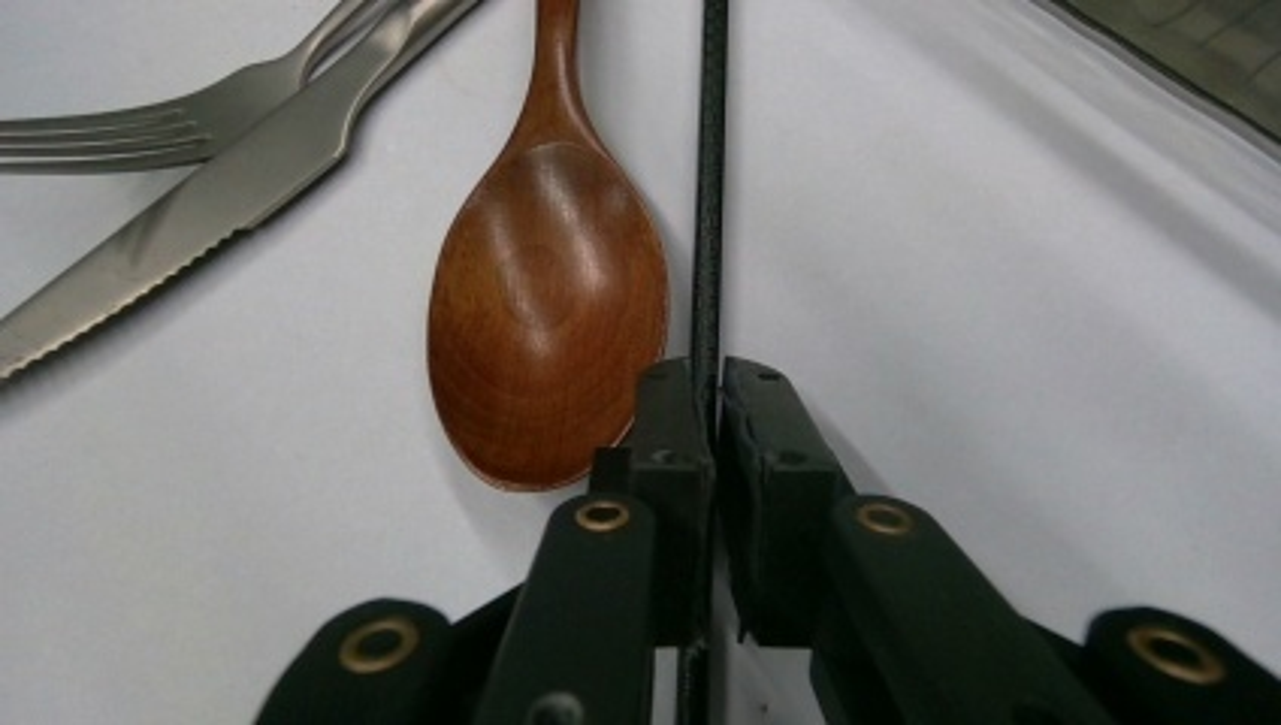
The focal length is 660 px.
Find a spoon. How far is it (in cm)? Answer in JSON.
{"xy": [548, 288], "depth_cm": 11.6}
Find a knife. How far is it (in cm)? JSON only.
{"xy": [264, 170], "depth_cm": 13.6}
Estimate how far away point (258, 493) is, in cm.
11.3
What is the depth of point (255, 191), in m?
0.134
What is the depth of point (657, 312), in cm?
10.2
